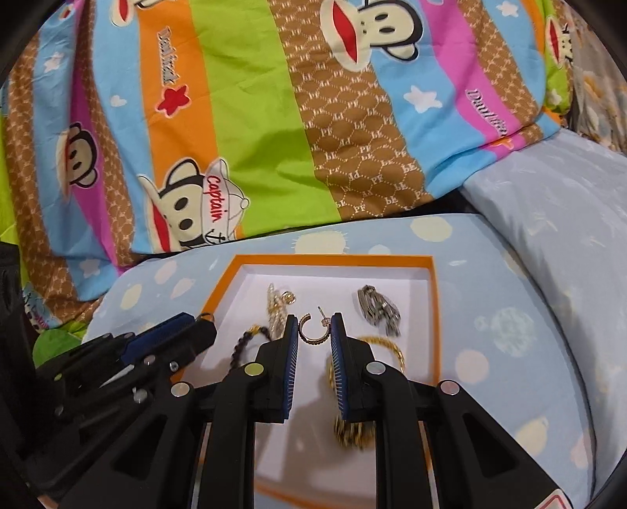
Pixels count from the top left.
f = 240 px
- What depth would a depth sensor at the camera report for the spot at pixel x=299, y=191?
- Roughly 14.5 inches.
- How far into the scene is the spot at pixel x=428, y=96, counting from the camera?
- Roughly 11.9 inches.
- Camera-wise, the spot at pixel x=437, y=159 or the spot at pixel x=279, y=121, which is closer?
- The spot at pixel x=437, y=159.
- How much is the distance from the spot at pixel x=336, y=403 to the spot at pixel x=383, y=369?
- Roughly 4.2 inches.
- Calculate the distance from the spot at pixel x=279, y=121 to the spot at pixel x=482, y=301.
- Roughly 14.0 inches.
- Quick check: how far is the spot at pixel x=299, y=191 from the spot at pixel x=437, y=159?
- Roughly 8.3 inches.
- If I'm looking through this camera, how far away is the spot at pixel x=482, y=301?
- Roughly 7.2 inches.
